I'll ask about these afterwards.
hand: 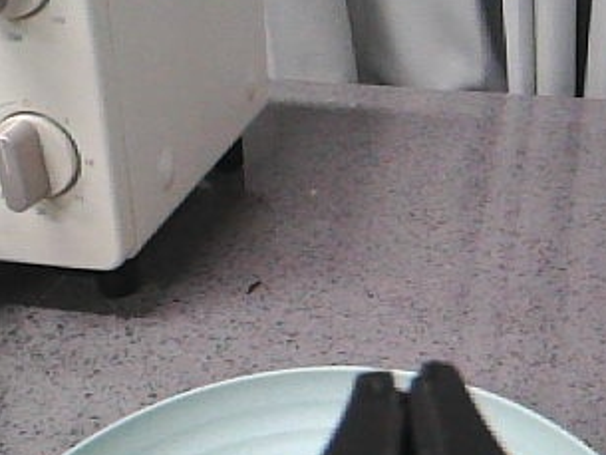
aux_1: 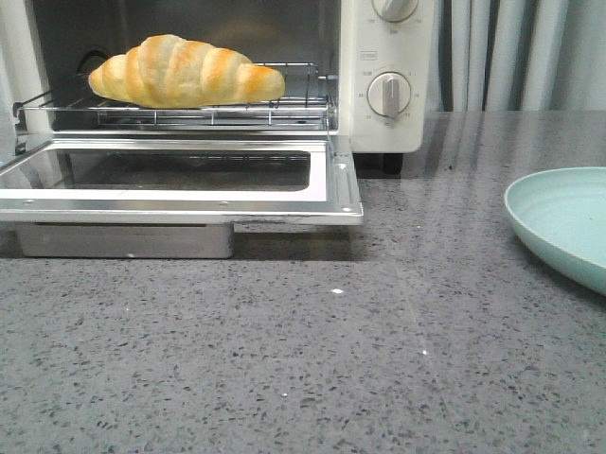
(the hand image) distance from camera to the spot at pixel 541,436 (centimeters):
32
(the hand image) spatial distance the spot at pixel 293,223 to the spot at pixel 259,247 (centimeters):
3
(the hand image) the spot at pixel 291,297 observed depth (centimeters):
45
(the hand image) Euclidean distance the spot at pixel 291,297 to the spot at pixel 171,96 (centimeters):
10
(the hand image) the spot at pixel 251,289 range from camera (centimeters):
45
